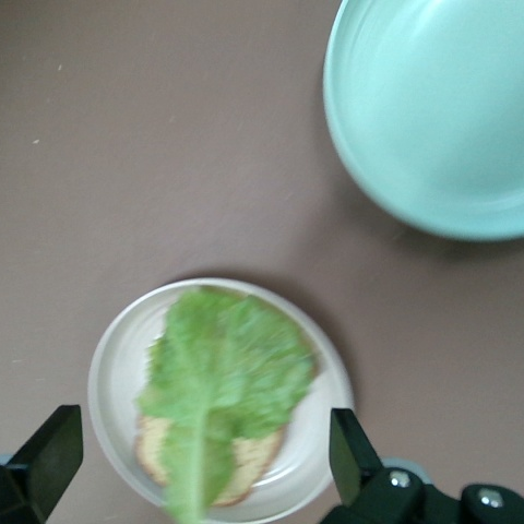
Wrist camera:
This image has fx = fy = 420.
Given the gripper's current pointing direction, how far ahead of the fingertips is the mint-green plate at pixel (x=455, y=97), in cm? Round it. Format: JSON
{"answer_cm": 12}
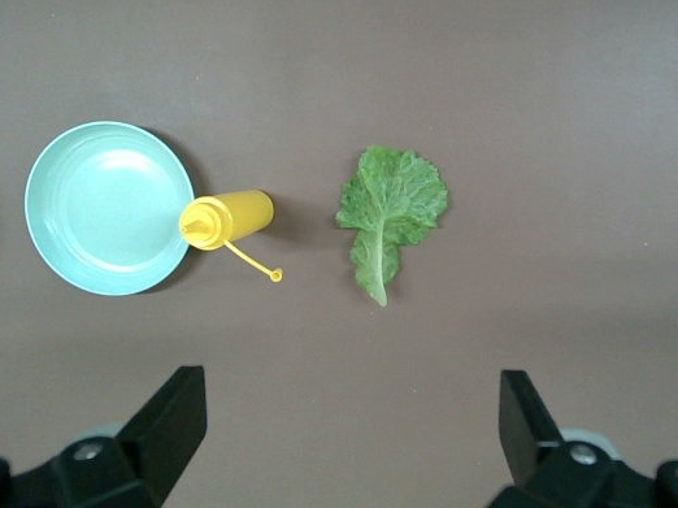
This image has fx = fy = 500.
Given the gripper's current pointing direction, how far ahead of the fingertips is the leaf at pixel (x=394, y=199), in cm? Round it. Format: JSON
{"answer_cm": 39}
